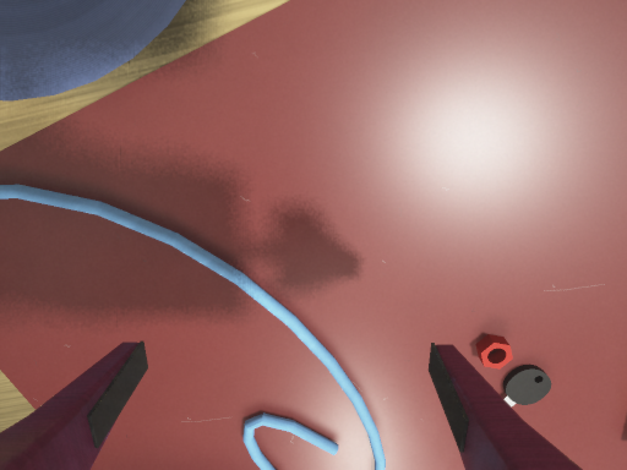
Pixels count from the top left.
Say whether the nut at (496, 356) is located less than 10 centimeters from the camera that shot this. Format: JSON -> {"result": false}
Find the depth of the key at (525, 384). Use centimetres. Format: JSON -> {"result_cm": 18.7}
Say which is nearer to the lens: the surface at (101, 302) or the surface at (428, 458). Format: JSON -> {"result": "surface at (101, 302)"}
